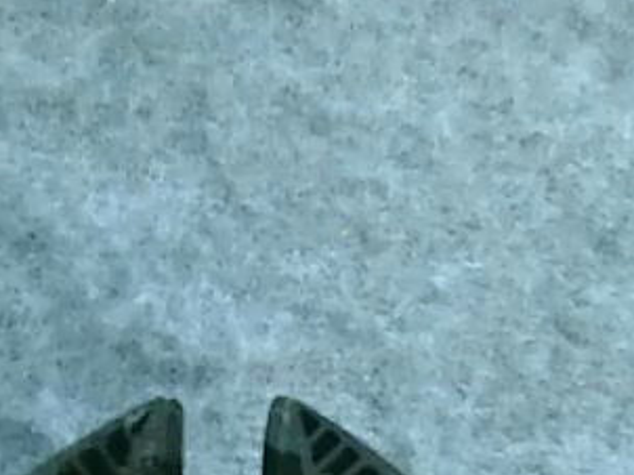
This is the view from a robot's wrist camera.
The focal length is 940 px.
In this image, the depth of pixel (406,303) is roughly 15.9 cm.
The direct distance between pixel (471,408) and pixel (194,396) works out to 4.6 cm.
Looking through the camera, pixel (395,318) is about 15.8 cm away.
In the real scene, pixel (273,219) and pixel (91,234) are separated by 3.0 cm, point to point.
Looking through the camera, pixel (273,219) is about 15.7 cm away.
The depth at pixel (91,234) is 14.8 cm.
The z-distance from the camera to pixel (471,408) is 15.8 cm.
